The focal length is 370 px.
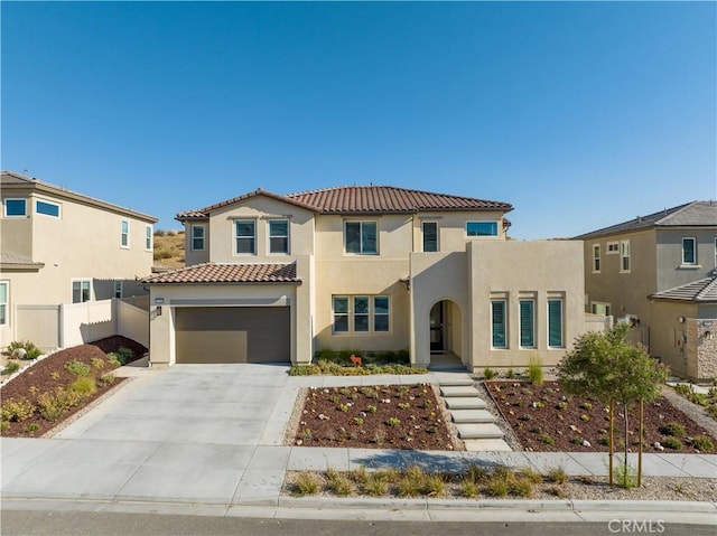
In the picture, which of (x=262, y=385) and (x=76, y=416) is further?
(x=262, y=385)

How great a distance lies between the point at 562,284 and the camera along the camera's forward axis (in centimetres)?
1371

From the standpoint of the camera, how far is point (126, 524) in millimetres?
5977

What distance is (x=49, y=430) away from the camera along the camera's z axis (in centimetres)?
920

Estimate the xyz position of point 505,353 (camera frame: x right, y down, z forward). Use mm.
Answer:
(5344, 3088, 13555)

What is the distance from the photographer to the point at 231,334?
49.2 ft

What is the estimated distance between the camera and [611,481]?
7.16m

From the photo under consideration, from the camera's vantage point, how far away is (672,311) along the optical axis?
1567 cm

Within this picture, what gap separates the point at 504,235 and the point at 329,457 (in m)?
15.4

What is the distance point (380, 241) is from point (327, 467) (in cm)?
1054

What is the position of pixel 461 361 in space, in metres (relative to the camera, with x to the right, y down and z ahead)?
(4.08, 3.74, 14.86)

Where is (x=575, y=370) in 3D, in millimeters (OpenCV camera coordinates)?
(4256, 2023, 7336)

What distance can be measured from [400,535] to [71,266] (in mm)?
19060

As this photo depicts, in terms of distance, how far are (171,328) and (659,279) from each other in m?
21.4

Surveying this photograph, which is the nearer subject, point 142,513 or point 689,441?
point 142,513

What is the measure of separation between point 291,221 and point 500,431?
11.2 meters

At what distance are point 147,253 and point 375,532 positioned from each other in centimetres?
2347

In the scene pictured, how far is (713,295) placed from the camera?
1409 centimetres

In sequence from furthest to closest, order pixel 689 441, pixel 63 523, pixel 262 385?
pixel 262 385, pixel 689 441, pixel 63 523

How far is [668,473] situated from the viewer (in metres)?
7.66

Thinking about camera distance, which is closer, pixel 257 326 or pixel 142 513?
pixel 142 513

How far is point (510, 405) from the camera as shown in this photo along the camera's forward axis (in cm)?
1086

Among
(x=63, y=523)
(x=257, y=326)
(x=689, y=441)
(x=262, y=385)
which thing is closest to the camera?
(x=63, y=523)
